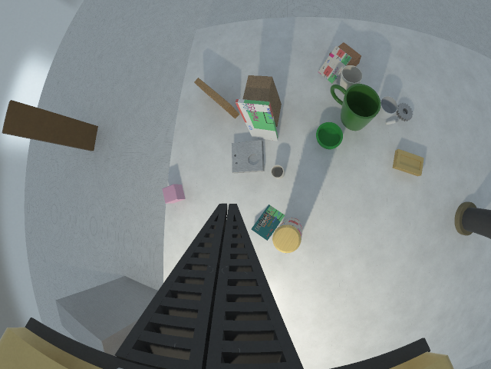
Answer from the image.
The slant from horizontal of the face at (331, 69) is 39°.
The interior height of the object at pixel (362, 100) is 97 mm.
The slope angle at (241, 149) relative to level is 0°.
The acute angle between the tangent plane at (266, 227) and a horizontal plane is 20°.
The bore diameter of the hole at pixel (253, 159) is 27 mm.
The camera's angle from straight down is 17°.
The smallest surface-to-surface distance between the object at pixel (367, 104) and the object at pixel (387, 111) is 27 mm.
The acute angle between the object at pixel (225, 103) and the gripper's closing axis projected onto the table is 45°.
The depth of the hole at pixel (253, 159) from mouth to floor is 6 mm.
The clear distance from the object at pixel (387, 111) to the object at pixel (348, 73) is 63 mm.
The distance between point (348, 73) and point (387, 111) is 136 mm.
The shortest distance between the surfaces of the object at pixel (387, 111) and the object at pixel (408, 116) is 13 mm.
